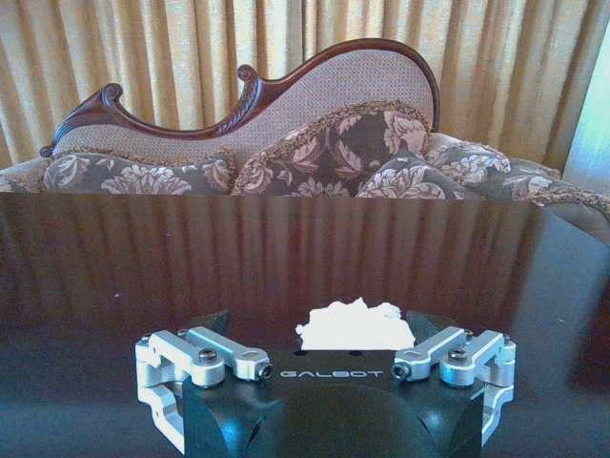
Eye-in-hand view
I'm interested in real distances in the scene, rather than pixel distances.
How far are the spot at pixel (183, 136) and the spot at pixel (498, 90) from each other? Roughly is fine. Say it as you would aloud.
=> Five feet.
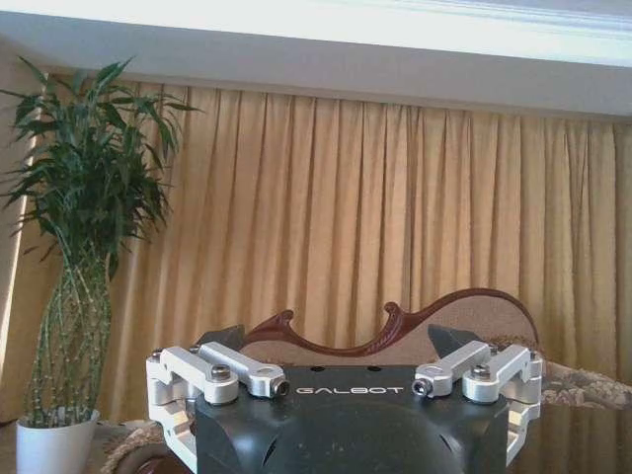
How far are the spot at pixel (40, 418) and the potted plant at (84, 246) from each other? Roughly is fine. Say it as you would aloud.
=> Three feet.
